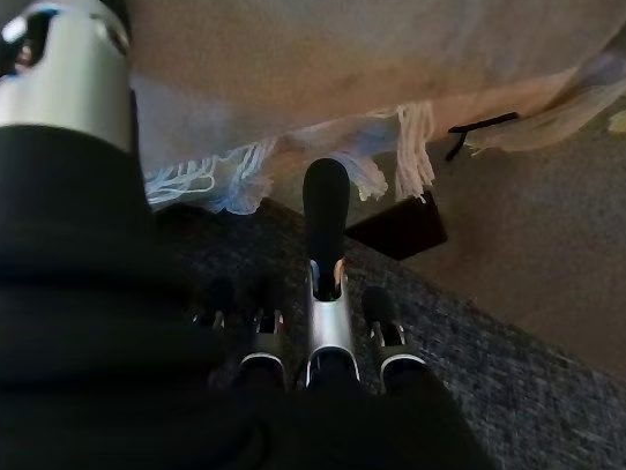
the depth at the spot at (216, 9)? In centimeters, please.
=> Its depth is about 8.2 centimeters.
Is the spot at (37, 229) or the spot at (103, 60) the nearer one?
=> Should be the spot at (37, 229).
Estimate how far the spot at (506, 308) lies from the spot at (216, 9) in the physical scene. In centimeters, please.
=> Roughly 51.7 centimeters.
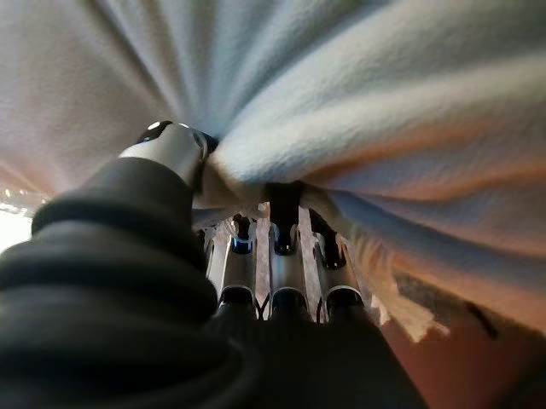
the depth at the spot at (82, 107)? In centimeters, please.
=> Its depth is about 11.7 centimeters.
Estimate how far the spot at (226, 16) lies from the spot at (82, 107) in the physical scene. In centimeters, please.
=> Roughly 7.5 centimeters.
